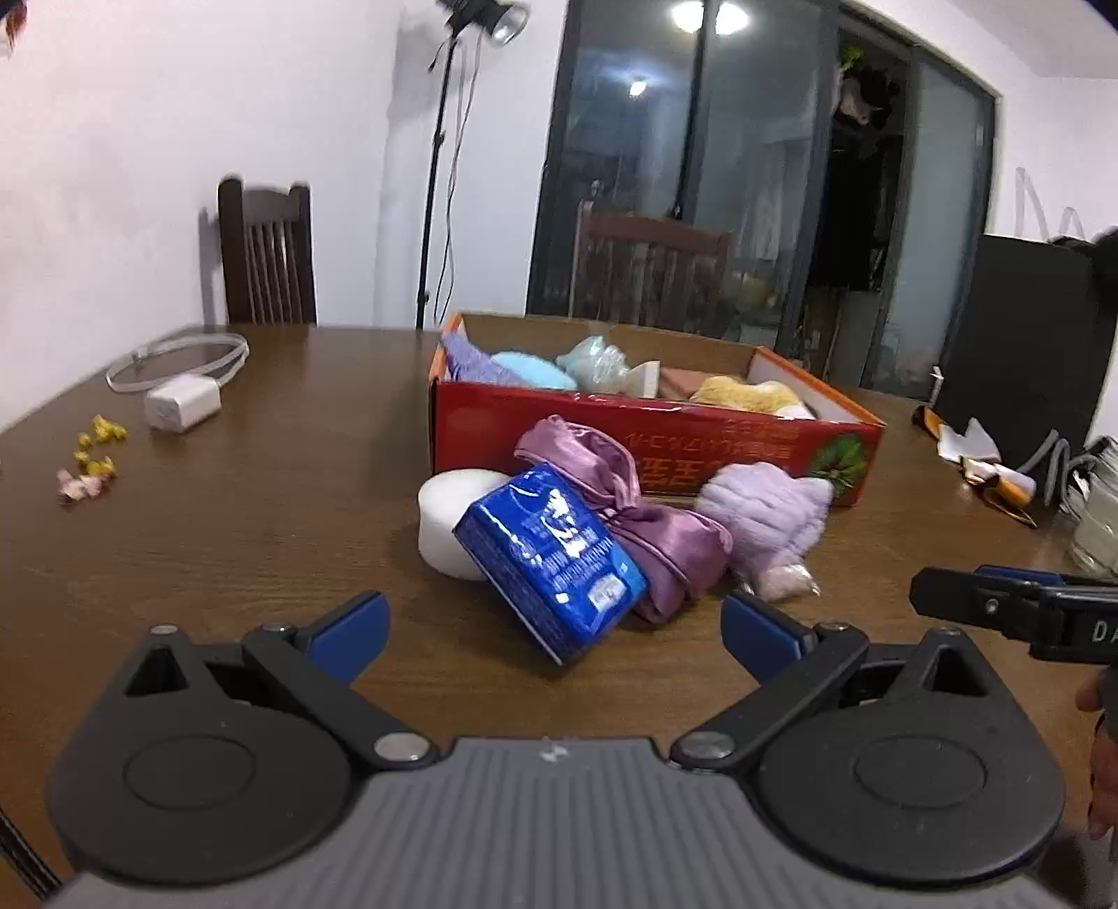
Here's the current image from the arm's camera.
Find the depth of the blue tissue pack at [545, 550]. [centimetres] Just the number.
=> 20.9
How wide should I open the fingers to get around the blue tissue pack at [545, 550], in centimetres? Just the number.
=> 7.3
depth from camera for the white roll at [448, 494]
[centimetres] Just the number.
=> 25.5
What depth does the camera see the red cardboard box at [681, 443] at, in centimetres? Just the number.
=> 31.8
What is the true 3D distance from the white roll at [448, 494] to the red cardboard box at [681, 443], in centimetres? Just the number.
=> 14.8
